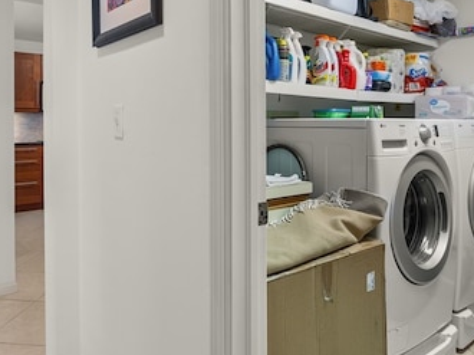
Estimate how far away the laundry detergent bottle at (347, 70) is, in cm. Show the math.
Endpoints: (344, 47), (346, 89)
True span ≈ 23.2 cm
Apparent span = √((346 − 344)² + (89 − 47)²) = 42 px
Focal length ≈ 420 px
Distance = focal length × true span / apparent span = 420 × 23.2 / 42 = 232.0 cm
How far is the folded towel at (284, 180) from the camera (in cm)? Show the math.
Endpoints: (266, 180), (299, 177)
True span ≈ 13.4 cm
Apparent span = √((299 − 266)² + (180 − 177)²) = 33 px
Distance = focal length × true span / apparent span = 420 × 13.4 / 33 = 170.5 cm
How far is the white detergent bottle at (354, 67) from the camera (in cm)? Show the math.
Endpoints: (351, 40), (352, 89)
True span ≈ 27.9 cm
Apparent span = √((352 − 351)² + (89 − 40)²) = 49 px
Distance = focal length × true span / apparent span = 420 × 27.9 / 49 = 239.1 cm
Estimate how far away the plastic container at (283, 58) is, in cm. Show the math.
Endpoints: (282, 36), (286, 81)
True span ≈ 21.7 cm
Apparent span = √((286 − 282)² + (81 − 36)²) = 45 px
Distance = focal length × true span / apparent span = 420 × 21.7 / 45 = 202.5 cm
